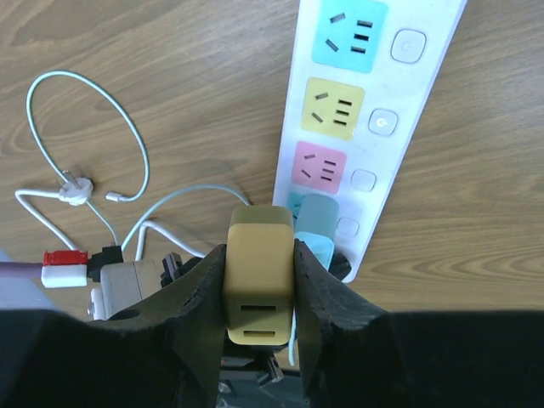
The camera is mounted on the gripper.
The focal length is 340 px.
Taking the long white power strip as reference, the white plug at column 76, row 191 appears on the left side in the photo.
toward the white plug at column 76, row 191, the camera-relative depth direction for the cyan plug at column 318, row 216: farther
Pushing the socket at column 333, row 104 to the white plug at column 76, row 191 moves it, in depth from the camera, farther
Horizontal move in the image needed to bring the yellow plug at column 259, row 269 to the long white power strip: right.
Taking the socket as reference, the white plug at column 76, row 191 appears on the left side in the photo.
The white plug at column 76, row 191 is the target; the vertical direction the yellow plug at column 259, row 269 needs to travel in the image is up.
